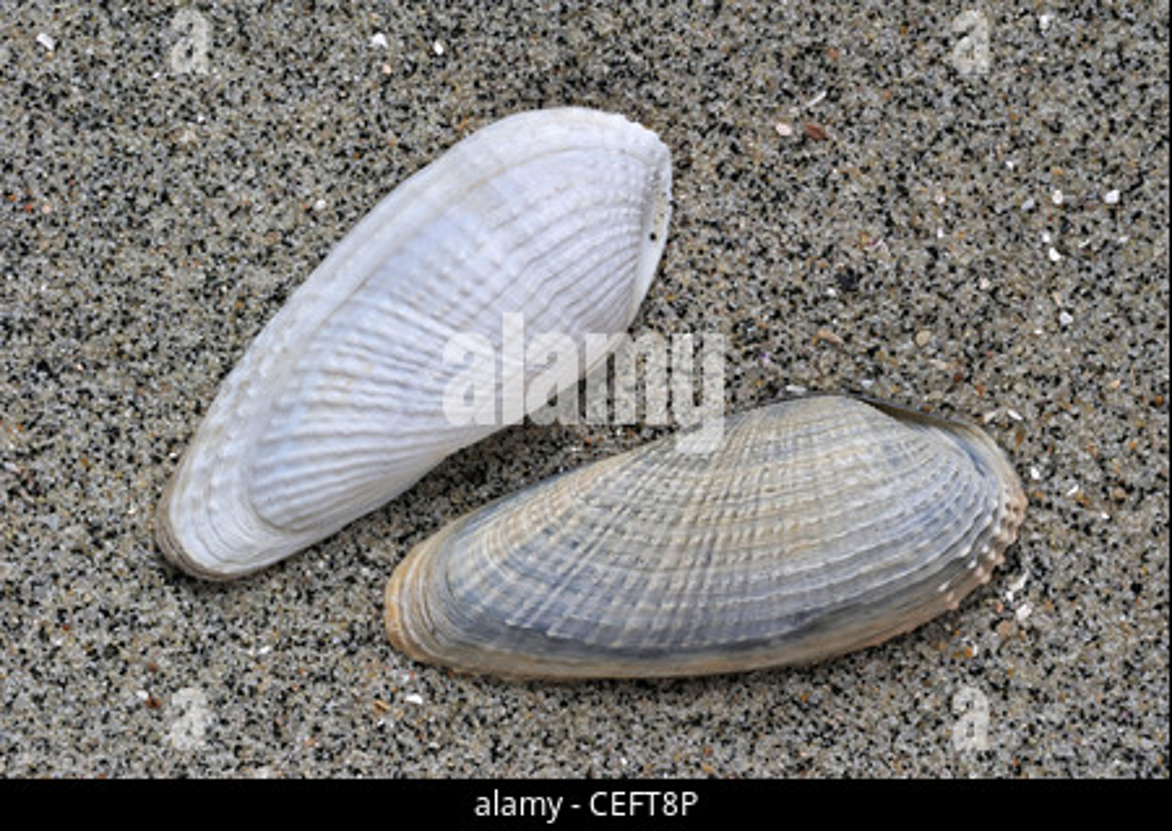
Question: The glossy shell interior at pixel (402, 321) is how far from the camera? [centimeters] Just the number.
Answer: 13.0

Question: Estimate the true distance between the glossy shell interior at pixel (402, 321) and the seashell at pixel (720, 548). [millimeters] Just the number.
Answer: 31

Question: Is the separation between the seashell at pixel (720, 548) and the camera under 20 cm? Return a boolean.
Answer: true

